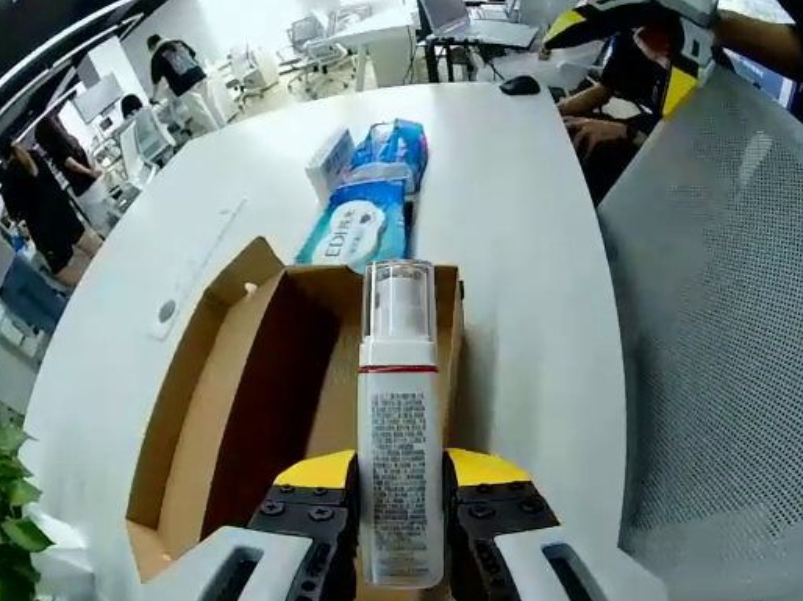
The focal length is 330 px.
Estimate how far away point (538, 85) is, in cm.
57.0
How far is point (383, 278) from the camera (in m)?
0.120
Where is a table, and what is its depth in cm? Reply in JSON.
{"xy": [530, 233], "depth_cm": 36.3}
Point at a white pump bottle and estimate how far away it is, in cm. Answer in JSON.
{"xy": [400, 419], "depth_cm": 10.1}
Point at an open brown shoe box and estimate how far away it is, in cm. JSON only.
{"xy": [244, 403], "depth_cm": 22.5}
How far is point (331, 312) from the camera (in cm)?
32.3
